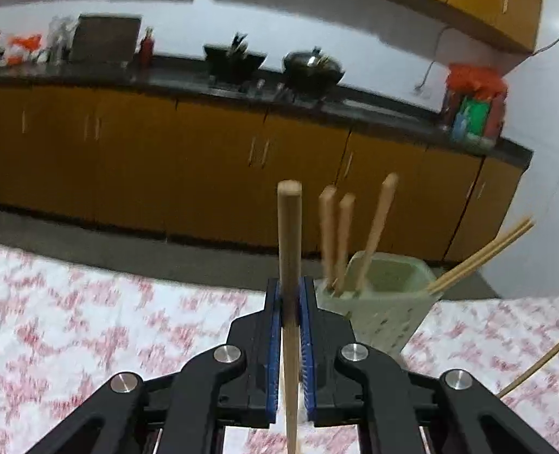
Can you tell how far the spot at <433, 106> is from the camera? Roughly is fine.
approximately 2.0 metres

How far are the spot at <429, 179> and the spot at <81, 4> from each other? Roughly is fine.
approximately 2.3 metres

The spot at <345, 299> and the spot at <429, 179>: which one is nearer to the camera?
the spot at <345, 299>

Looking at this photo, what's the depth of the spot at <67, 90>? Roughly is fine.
approximately 1.2 metres

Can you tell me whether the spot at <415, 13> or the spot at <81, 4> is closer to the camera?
the spot at <81, 4>

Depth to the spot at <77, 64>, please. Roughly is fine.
approximately 1.4 metres

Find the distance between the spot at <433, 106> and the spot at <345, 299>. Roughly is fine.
approximately 2.1 metres

